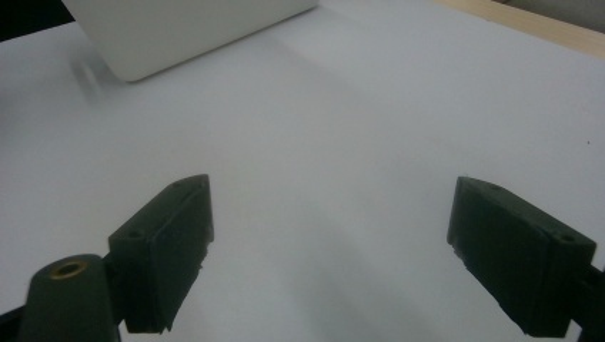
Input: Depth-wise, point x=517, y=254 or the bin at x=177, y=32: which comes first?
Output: Point x=517, y=254.
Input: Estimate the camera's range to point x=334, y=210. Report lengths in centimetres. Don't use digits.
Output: Twenty centimetres.
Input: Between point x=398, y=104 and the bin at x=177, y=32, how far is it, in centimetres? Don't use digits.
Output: Twenty-three centimetres.
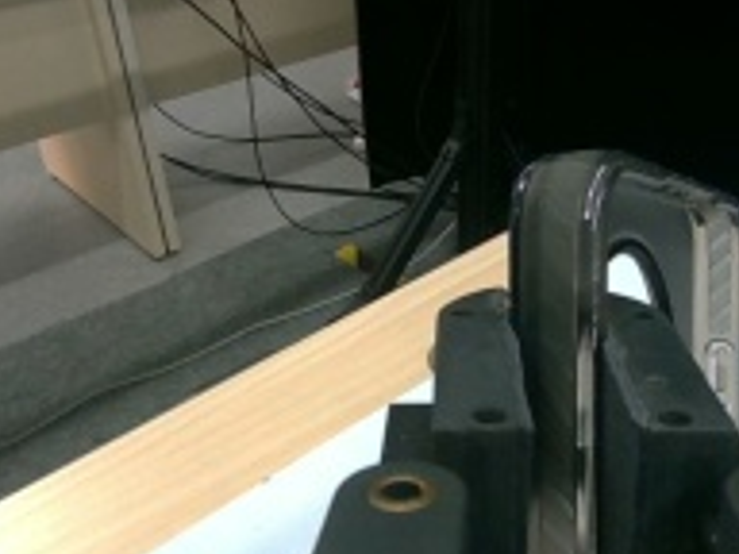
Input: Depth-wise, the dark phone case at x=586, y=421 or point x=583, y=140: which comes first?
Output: The dark phone case at x=586, y=421.
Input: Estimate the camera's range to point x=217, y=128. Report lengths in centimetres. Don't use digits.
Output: Two hundred thirty-seven centimetres.
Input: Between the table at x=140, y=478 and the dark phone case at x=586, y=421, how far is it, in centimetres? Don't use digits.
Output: Thirty-nine centimetres.
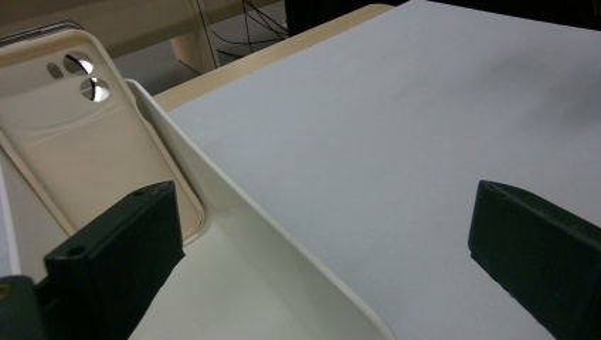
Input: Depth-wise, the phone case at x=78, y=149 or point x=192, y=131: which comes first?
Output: The phone case at x=78, y=149.
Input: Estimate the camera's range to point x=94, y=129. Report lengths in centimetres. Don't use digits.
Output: Twenty-two centimetres.
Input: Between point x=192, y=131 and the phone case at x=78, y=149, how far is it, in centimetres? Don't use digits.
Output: Fourteen centimetres.
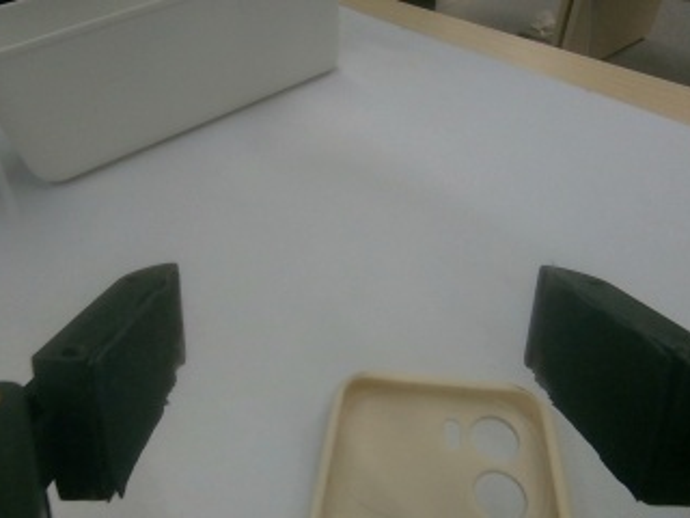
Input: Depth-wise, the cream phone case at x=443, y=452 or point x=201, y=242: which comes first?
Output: The cream phone case at x=443, y=452.
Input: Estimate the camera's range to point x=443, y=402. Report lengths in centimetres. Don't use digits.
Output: Nineteen centimetres.
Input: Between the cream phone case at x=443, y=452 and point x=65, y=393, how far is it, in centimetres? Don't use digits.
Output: Fifteen centimetres.
